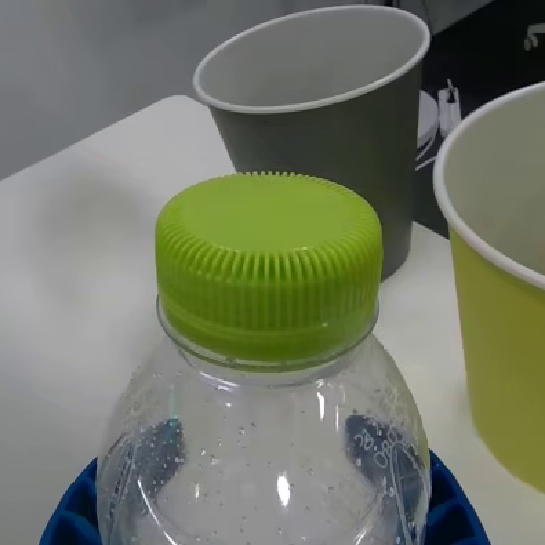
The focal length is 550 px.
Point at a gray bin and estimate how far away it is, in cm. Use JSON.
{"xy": [349, 97], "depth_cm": 40.0}
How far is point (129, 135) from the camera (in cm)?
96.9
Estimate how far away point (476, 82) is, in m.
2.367
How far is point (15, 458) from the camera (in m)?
0.507
